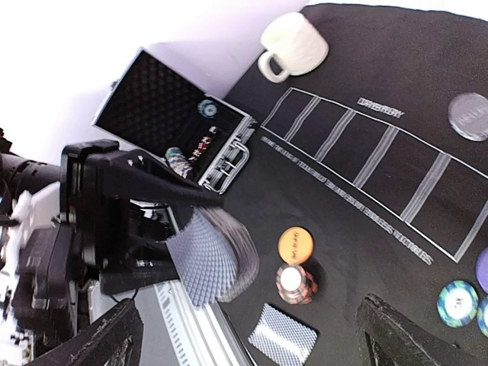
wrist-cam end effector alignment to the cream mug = 8 centimetres to the right, 13 centimetres up.
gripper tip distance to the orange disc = 24 centimetres.
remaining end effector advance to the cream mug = 39 centimetres.
